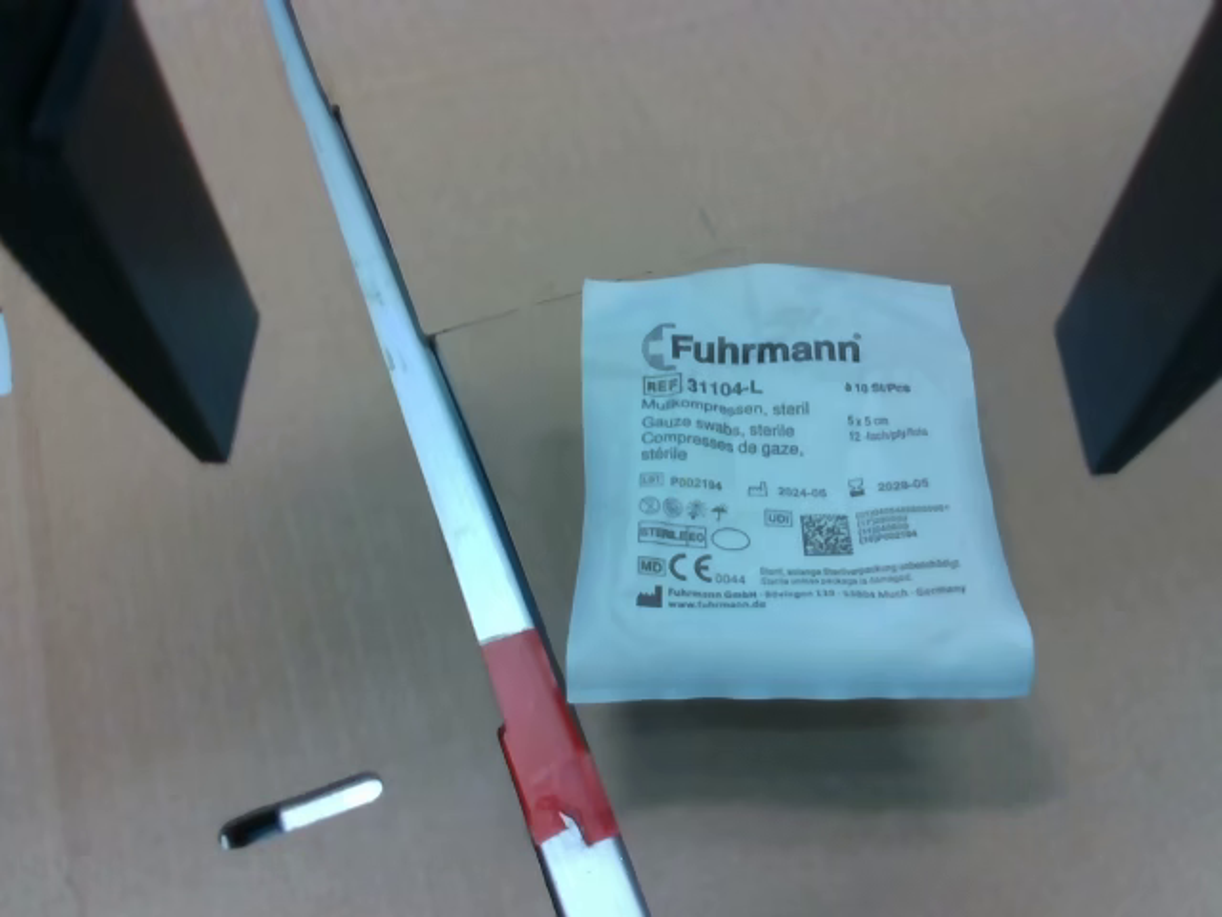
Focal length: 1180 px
What's the camera depth reading for the white strip at (489,587)?
[A] 0.830 m [B] 0.437 m [C] 0.230 m [D] 0.121 m
Answer: C
Width of the small square white cotton packet please.
[A] 0.133 m [B] 0.068 m [C] 0.258 m [D] 0.502 m
Answer: B
What depth does the camera see the small square white cotton packet at?
[A] 0.401 m [B] 0.198 m
Answer: B
